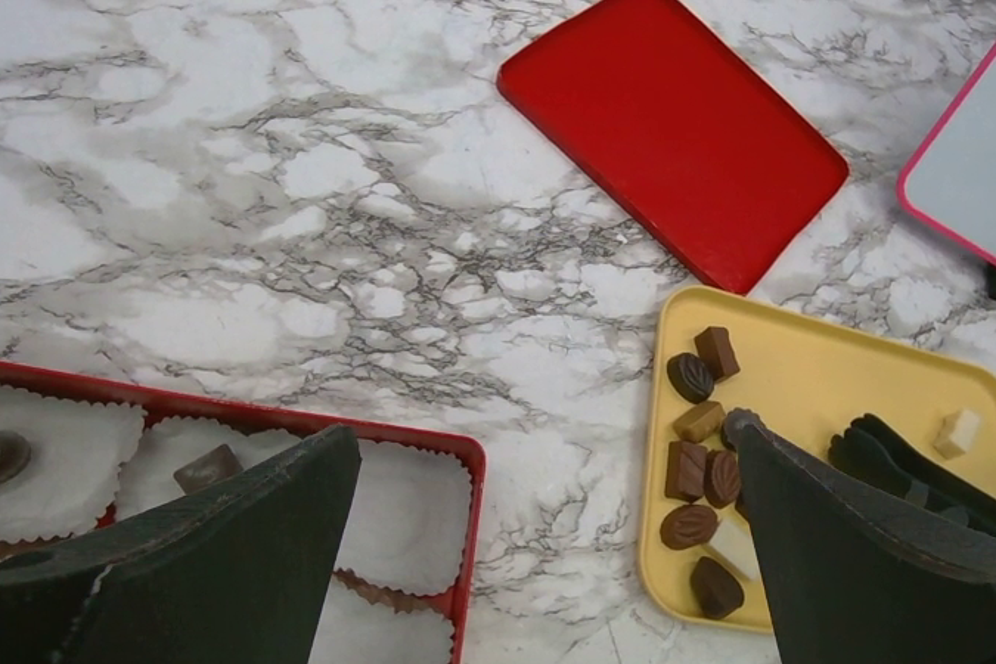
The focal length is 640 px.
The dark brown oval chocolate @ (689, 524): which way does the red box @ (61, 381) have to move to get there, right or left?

right

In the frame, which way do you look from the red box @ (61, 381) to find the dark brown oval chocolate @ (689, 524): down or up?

down

